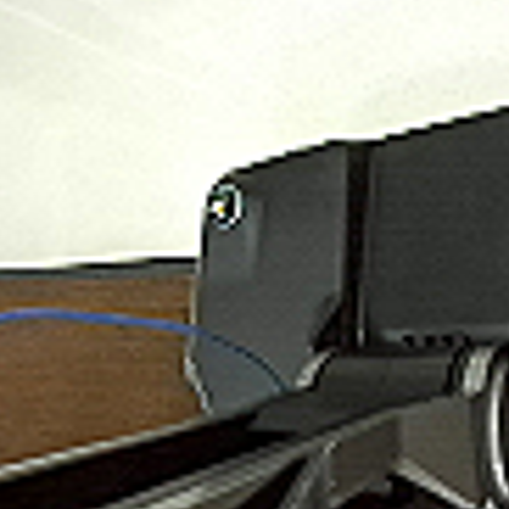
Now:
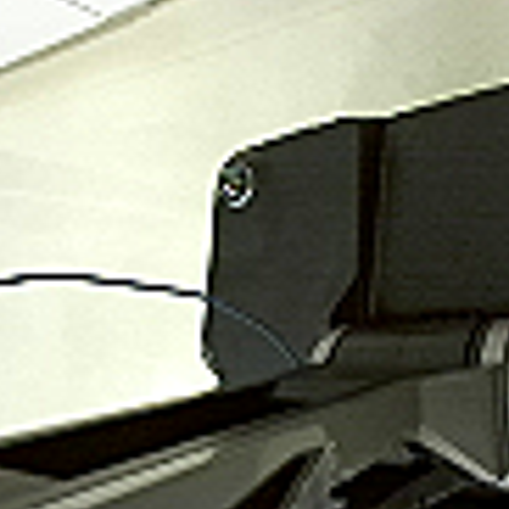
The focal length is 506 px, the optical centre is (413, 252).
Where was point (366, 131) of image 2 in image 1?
[354, 154]
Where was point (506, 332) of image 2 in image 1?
[489, 356]
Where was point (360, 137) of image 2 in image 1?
[349, 159]
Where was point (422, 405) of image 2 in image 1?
[402, 436]
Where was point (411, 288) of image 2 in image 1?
[397, 310]
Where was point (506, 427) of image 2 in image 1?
[485, 455]
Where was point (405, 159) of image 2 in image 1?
[393, 182]
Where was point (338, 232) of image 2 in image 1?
[326, 254]
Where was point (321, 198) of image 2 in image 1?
[310, 220]
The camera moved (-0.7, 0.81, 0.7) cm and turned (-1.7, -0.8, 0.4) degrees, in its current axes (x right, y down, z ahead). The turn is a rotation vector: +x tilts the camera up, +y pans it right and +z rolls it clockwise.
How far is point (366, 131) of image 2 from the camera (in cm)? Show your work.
In image 1: (354, 154)
Lens distortion: small
Corrected for the turn = (354, 154) rotated by (1.7, 0.8, -0.4) degrees = (360, 139)
Shift in y = 139 − 131 = 8 px, too small to triangulate
Depth by eye ≈ 56.1 cm
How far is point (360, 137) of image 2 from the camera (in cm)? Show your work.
In image 1: (349, 159)
Lens distortion: small
Corrected for the turn = (349, 159) rotated by (1.7, 0.8, -0.4) degrees = (355, 144)
Shift in y = 144 − 137 = 7 px, too small to triangulate
Depth by eye ≈ 55.3 cm
